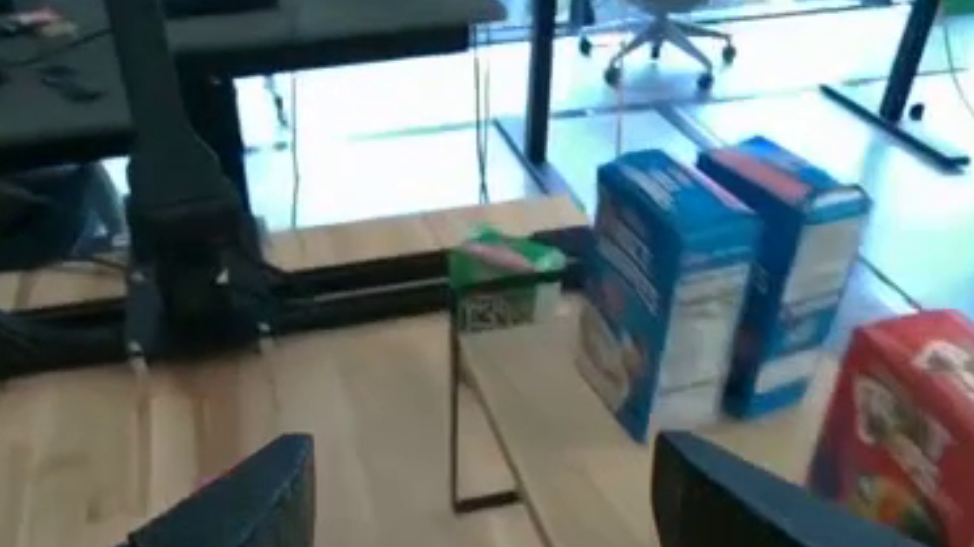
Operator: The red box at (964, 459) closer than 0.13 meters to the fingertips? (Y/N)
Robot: N.
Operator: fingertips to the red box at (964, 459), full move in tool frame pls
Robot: 0.158 meters right; 0.075 meters down; 0.131 meters forward.
